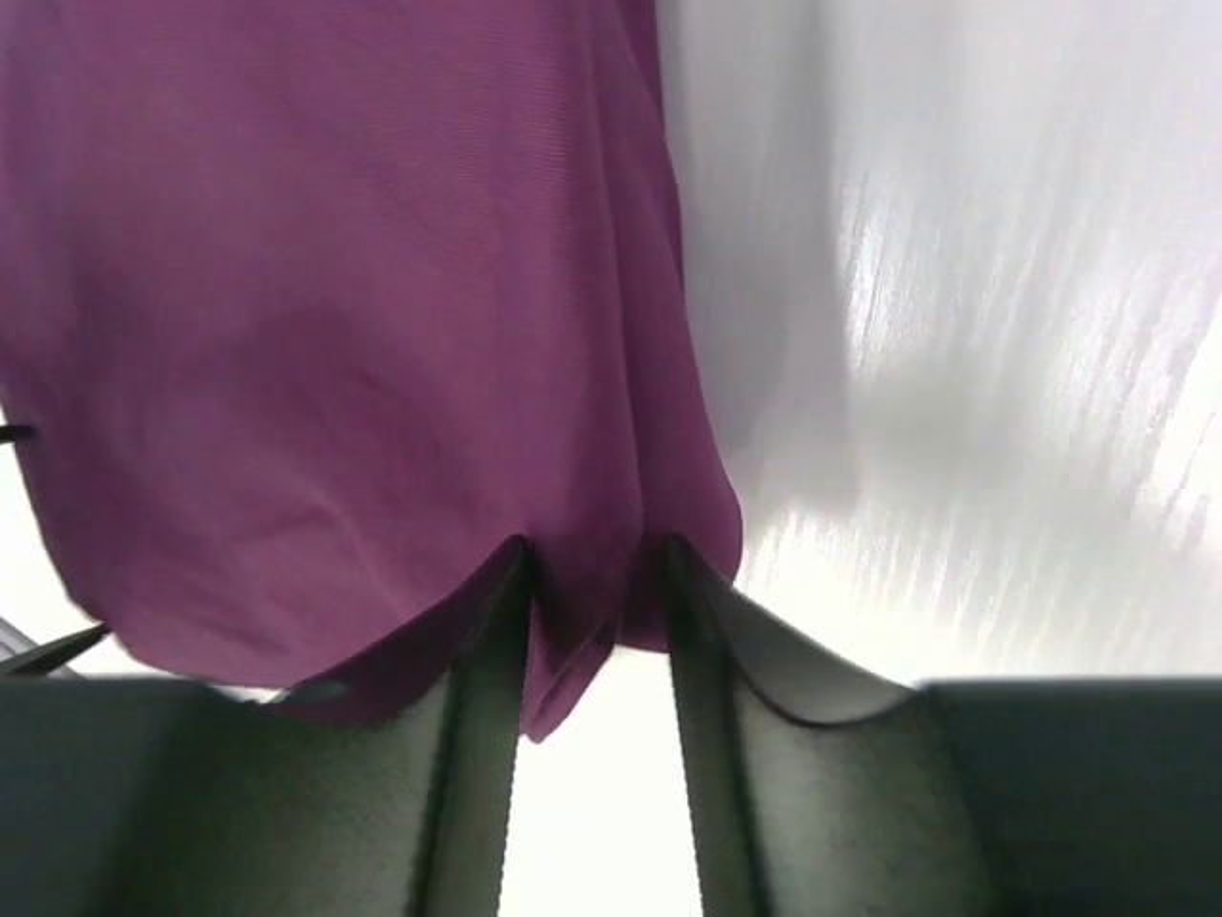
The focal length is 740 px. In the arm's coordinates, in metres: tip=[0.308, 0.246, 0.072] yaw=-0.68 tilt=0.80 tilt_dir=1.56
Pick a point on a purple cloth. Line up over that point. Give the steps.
Purple cloth: pixel (346, 323)
Spot straight below the gripper: (597, 556)
Offset right in the picture ≈ -0.079 m
Offset up in the picture ≈ 0.042 m
Picture right, in the arm's axes = (cos(yaw), sin(yaw)) = (cos(-0.68), sin(-0.68)) = (0.778, -0.629)
Picture up, in the arm's axes = (-sin(yaw), cos(yaw)) = (0.629, 0.778)
Move = offset right * picture right + offset up * picture up = -0.079 * (0.778, -0.629) + 0.042 * (0.629, 0.778) = (-0.035, 0.082) m
Goal = tip + move = (0.308, 0.246) + (-0.035, 0.082) = (0.273, 0.328) m
Length of the move = sqrt((-0.035)^2 + 0.082^2) = 0.089 m
Lined up to begin with (within 0.02 m)? 0.089 >= 0.02, so no
